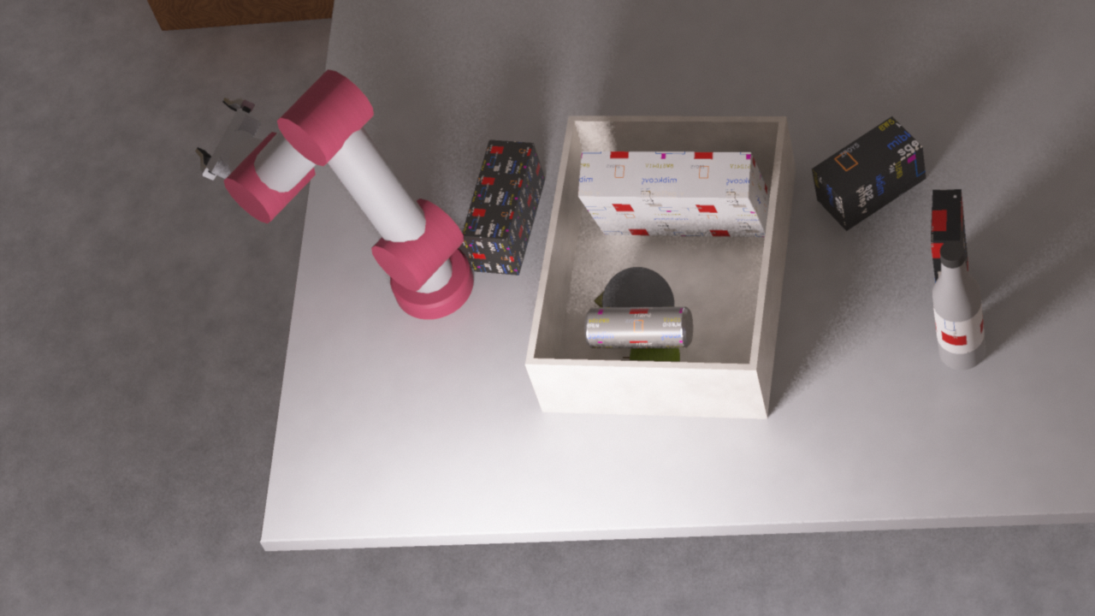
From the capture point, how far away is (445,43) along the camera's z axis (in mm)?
3780

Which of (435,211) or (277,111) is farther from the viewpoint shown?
(277,111)

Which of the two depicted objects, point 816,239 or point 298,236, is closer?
point 816,239

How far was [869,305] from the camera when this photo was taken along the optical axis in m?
3.391

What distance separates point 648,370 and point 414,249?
0.373m

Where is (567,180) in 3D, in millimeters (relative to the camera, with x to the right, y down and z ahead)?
(27, -172, 3469)

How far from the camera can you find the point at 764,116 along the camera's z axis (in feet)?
11.299

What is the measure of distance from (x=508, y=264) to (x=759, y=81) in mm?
457

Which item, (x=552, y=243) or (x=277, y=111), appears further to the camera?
(x=277, y=111)

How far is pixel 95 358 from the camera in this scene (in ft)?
15.585

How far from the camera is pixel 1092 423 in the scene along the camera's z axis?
323.4 cm

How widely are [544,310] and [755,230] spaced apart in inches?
12.58

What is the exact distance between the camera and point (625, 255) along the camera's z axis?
350.6 centimetres

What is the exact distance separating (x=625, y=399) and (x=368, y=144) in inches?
18.63

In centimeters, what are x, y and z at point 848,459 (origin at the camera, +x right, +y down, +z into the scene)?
(38.4, 19.4, 327.1)

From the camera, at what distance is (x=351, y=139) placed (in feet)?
10.884

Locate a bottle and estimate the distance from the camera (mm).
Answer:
(958, 310), 3196 mm

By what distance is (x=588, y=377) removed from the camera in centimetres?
330.4
